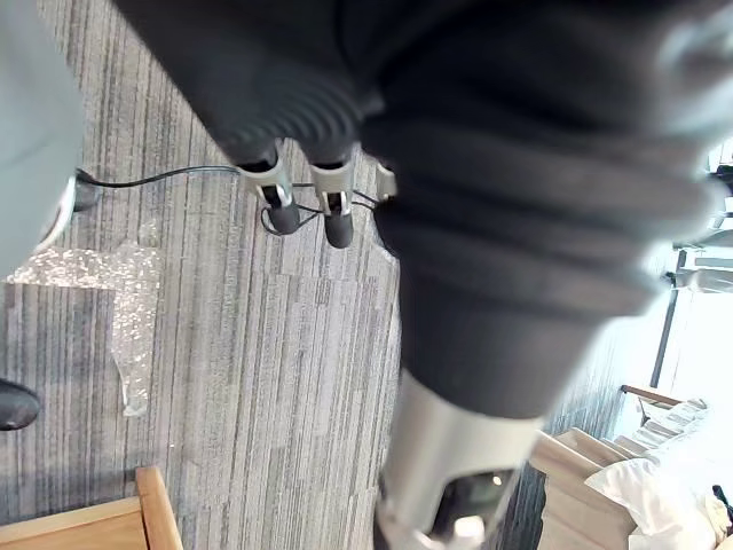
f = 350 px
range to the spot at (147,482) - 588 mm
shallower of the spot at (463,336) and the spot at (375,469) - The spot at (463,336)
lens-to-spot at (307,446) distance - 890 mm
